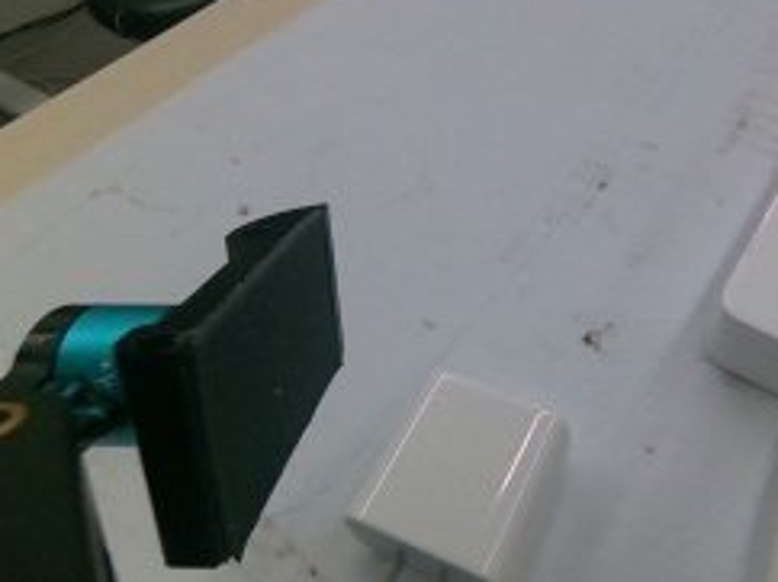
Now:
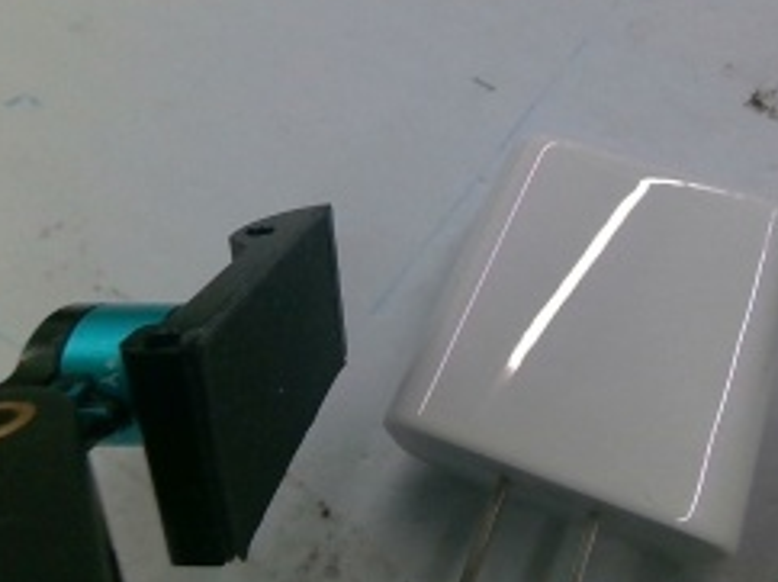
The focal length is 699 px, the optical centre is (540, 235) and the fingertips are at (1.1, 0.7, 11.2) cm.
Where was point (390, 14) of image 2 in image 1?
[379, 278]
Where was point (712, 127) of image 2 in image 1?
[557, 354]
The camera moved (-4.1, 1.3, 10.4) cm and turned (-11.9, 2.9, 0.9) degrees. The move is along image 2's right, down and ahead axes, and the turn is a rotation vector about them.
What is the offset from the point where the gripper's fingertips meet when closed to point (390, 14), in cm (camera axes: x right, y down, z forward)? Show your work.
In image 1: (379, 278)
Lens distortion: small
With the camera's turn undone = (379, 278) rotated by (11.9, -2.9, -0.9) degrees = (339, 134)
Disparity in y = 134 - 14 = 120 px
Pixels from centre = 134 - 235 = -101 px
Depth = (focal length * move down - pixels from centre * move ahead) / disparity = (699 * 1.3 - (-101) * 10.4) / 120 = (908.7 - (-1050.4)) / 120 = 1959.1 / 120 = 16.3 cm
Right of the camera = (x - centre x) * depth / focal length = (390 - 540) * 16.3 / 699 = -3.5 cm
Down from the camera = (y - centre y) * depth / focal length = (14 - 235) * 16.3 / 699 = -5.2 cm
From the fingertips = (right, down, depth) - fingertips = (-3.5, -5.2, 16.3) - (1.1, 0.7, 11.2) = (-4.6, -5.9, 5.1) cm
Is that point where the fingertips would close? no
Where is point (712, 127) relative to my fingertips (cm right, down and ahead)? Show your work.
In image 1: (557, 354)
Lens distortion: small
With the camera's turn undone = (557, 354) rotated by (11.9, -2.9, -0.9) degrees = (522, 208)
Disparity in x = 522 - 712 = -190 px
Pixels from centre = 522 - 540 = -18 px
Depth = (focal length * move right - pixels from centre * move ahead) / disparity = (699 * (-4.1) - (-18) * 10.4) / (-190) = (-2865.9 - (-187.2)) / (-190) = -2678.7 / (-190) = 14.1 cm
Right of the camera = (x - centre x) * depth / focal length = (712 - 540) * 14.1 / 699 = 3.5 cm
Down from the camera = (y - centre y) * depth / focal length = (127 - 235) * 14.1 / 699 = -2.2 cm
From the fingertips = (right, down, depth) - fingertips = (3.5, -2.2, 14.1) - (1.1, 0.7, 11.2) = (2.4, -2.9, 2.9) cm
Is that point where the fingertips would close? no
